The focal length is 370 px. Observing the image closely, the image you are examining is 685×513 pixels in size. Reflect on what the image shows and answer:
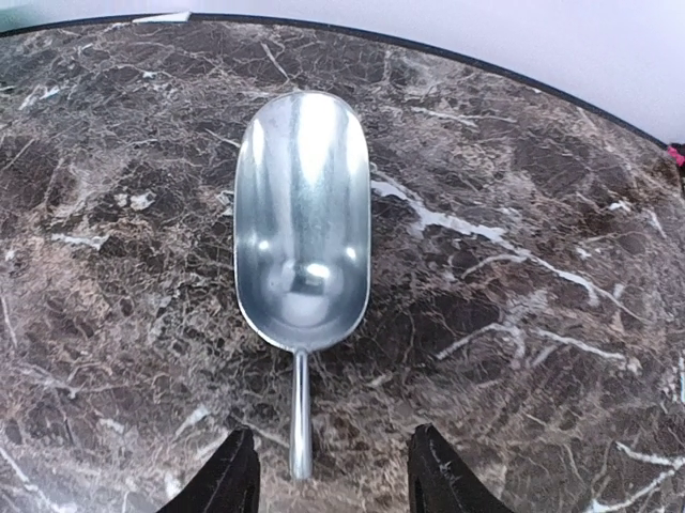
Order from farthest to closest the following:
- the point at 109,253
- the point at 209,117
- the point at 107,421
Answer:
the point at 209,117, the point at 109,253, the point at 107,421

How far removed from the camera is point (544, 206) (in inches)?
8.63

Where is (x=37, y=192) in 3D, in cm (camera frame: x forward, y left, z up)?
(19.6, 20.5, 4.5)

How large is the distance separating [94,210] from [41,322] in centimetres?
7.8

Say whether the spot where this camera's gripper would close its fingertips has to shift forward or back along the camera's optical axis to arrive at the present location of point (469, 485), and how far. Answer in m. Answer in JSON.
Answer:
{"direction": "back", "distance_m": 0.032}

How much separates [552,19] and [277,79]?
224 mm

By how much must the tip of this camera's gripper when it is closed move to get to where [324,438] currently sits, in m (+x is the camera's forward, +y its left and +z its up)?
(0.076, 0.004, -0.040)

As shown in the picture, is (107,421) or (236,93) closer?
(107,421)

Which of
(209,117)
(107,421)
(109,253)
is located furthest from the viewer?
(209,117)

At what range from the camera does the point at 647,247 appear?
0.220m

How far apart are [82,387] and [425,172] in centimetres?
24.1

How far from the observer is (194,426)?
0.166 metres

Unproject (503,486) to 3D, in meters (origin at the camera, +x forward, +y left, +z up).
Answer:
(0.166, -0.098, -0.131)

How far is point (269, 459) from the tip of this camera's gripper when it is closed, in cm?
9.3

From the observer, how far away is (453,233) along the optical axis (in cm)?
20.8

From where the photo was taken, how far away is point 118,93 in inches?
8.78

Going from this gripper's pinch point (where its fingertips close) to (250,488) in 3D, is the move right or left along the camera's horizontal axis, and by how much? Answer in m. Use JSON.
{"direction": "left", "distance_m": 0.023}

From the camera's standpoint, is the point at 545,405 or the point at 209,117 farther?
the point at 209,117

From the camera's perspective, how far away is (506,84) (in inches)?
9.89

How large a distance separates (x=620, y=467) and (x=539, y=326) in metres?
0.129

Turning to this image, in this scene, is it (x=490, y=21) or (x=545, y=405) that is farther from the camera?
(x=490, y=21)

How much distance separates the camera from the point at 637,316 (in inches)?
7.94

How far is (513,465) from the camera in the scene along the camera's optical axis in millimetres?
170

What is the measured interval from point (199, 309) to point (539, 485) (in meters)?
0.224

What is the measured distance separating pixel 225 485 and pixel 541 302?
0.664 ft

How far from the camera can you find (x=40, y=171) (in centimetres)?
20.1

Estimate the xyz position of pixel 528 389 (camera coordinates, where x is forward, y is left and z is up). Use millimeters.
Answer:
(183, -114, -77)
